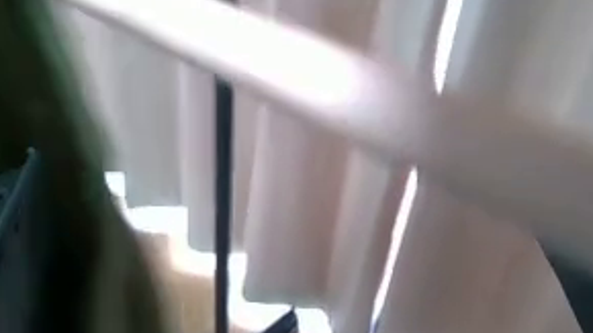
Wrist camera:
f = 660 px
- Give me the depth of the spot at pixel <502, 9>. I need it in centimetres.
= 65
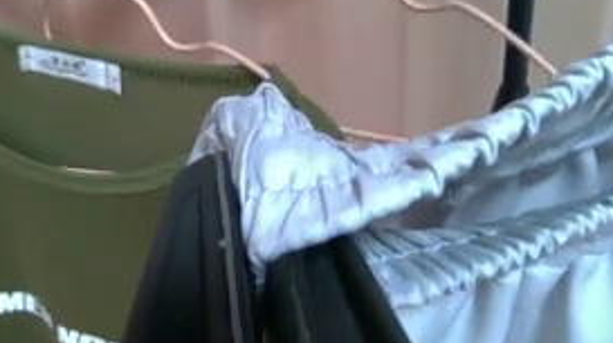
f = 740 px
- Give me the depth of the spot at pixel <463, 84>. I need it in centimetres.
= 90
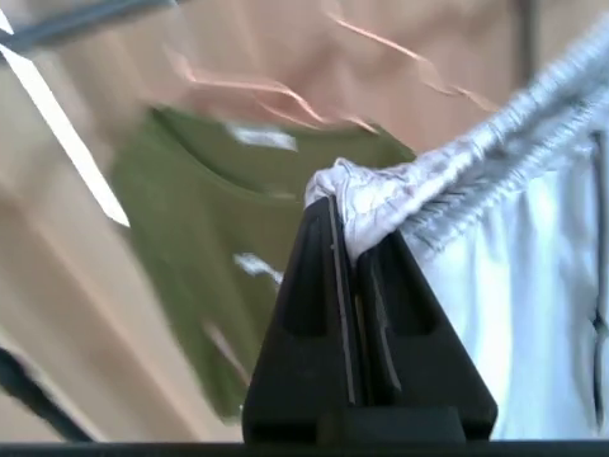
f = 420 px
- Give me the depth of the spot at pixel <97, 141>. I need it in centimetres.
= 56
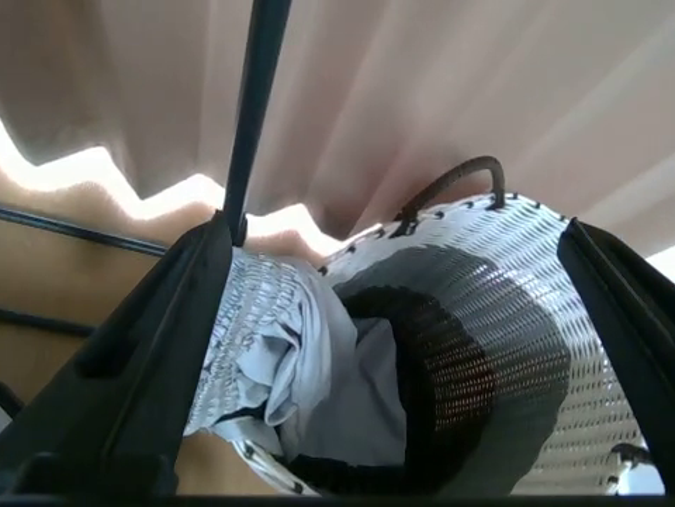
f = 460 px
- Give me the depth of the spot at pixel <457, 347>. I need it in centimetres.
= 83
